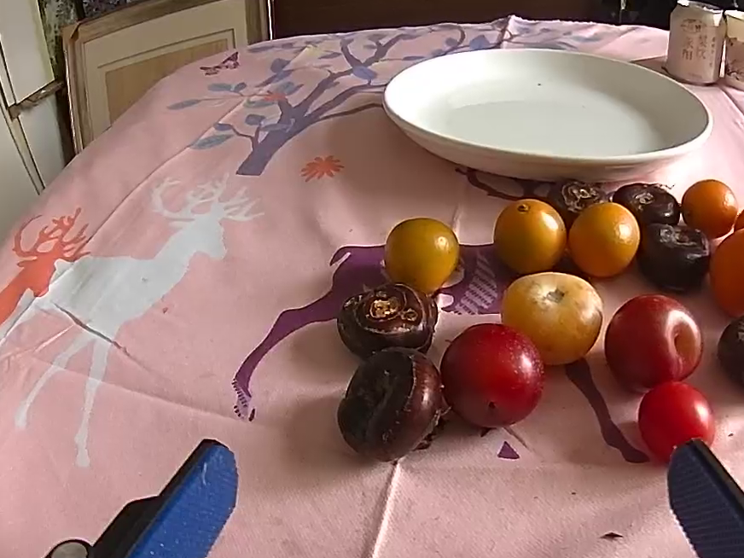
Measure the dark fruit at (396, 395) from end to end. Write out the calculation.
True span ≈ 4.1 cm
Opposite edges: (367, 456), (418, 352)
Span in pixels = √((418 − 367)² + (456 − 352)²) = 116 px
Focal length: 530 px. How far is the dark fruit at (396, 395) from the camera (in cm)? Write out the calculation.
Depth = focal length × true span ÷ span in pixels = 530 × 4.1 ÷ 116 = 18.7 cm
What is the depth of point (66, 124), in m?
1.198
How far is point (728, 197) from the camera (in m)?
0.274
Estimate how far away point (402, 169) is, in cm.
35.7
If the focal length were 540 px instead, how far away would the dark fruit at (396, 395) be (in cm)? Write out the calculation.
Depth = focal length × true span ÷ span in pixels = 540 × 4.1 ÷ 116 = 19.1 cm
